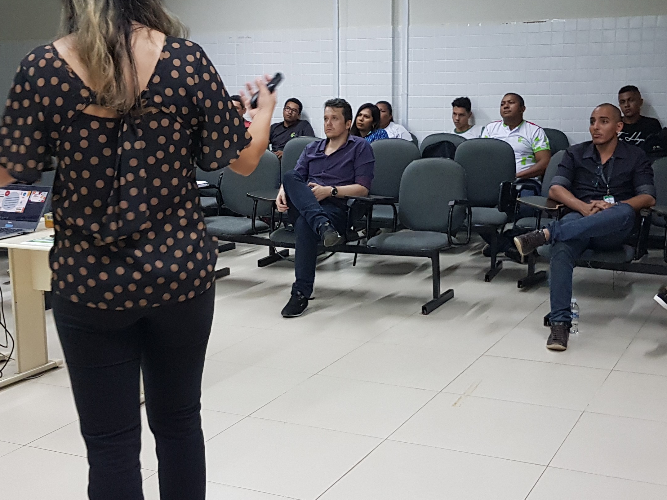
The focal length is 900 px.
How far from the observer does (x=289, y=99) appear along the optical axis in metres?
8.65

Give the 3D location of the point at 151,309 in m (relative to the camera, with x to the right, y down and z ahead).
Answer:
(-0.37, 0.12, 1.83)

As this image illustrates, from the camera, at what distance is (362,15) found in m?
8.46

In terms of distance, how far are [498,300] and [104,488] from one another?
12.6ft

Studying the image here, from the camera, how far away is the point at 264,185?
5981 mm

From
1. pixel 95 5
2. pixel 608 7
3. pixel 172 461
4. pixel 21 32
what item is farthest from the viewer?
pixel 21 32

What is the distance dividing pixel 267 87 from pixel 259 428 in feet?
5.90

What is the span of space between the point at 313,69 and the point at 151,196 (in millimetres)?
7159

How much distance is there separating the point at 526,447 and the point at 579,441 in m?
0.21

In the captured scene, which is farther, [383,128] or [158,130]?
[383,128]

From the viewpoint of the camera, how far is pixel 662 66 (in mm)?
7360

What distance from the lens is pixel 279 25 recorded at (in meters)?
8.92

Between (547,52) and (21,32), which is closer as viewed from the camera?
(547,52)

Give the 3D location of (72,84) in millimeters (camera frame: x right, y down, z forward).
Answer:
(-499, -316, 1740)

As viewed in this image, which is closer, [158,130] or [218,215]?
[158,130]

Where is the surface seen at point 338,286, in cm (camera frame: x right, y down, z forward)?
(3, 24, 585)

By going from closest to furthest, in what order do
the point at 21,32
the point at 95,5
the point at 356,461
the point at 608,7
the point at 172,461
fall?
the point at 95,5, the point at 172,461, the point at 356,461, the point at 608,7, the point at 21,32

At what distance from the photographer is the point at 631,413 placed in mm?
3548

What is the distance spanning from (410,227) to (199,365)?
3.67 metres

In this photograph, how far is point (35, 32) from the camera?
1038cm

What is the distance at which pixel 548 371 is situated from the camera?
4.10 m

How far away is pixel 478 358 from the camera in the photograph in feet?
14.1

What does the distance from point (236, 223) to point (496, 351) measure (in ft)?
6.82
